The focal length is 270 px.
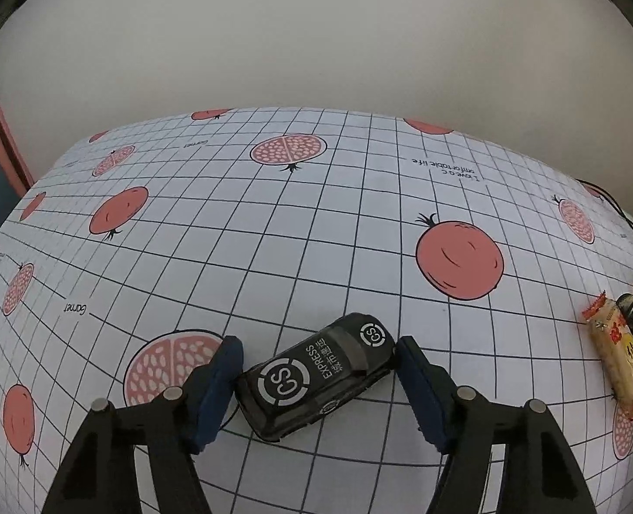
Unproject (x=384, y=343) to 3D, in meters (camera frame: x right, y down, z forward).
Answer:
(0.029, 0.036, 0.107)

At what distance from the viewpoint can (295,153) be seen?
235 mm

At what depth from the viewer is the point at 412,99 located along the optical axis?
332 millimetres

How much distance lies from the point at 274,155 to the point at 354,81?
21.3 centimetres

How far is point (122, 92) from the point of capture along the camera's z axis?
36.3 cm

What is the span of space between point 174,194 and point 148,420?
0.20m

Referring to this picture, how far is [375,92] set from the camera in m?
0.34

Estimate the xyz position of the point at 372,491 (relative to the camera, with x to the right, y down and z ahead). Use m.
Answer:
(0.024, 0.100, 0.080)

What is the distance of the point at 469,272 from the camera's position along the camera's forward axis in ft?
0.49

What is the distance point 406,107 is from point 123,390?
452 mm

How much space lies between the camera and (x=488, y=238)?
16.9 centimetres

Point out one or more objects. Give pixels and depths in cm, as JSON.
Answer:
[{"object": "black car", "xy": [318, 381], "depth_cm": 8.8}]

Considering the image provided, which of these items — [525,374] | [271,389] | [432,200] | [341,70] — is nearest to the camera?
[271,389]

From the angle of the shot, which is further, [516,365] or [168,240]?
[168,240]

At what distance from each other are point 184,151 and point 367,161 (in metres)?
0.20

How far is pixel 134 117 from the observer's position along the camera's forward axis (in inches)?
16.14

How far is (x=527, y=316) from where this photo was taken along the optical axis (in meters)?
0.13

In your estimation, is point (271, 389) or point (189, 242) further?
point (189, 242)
